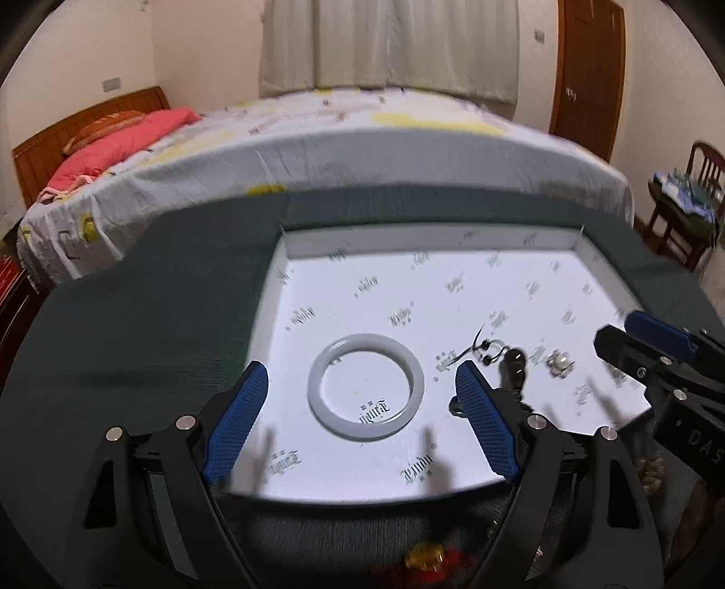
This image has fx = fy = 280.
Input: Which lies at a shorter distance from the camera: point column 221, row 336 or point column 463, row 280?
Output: point column 221, row 336
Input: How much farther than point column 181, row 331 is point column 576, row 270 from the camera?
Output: about 4.1 cm
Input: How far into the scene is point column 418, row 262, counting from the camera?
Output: about 24.4 cm
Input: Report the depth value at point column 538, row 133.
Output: about 53.4 cm
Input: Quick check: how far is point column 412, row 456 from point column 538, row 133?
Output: about 77.4 cm
